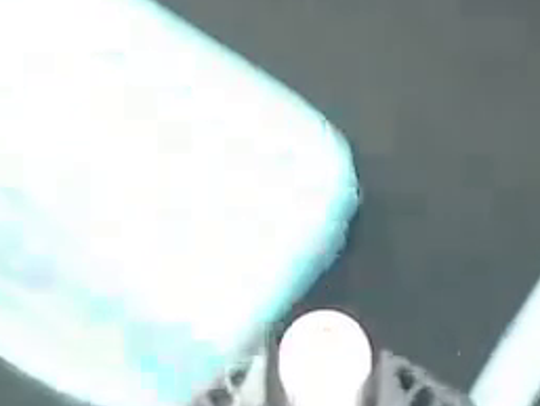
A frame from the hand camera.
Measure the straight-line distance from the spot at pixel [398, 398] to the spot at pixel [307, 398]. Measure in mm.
13 millimetres.
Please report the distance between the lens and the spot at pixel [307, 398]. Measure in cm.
12.4 centimetres.
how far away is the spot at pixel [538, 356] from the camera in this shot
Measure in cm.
34.1 centimetres.
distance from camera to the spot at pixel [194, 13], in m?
0.391 metres.
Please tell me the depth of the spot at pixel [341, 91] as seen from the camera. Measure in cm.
38.0 centimetres.
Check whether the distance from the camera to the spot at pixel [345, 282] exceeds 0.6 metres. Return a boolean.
False
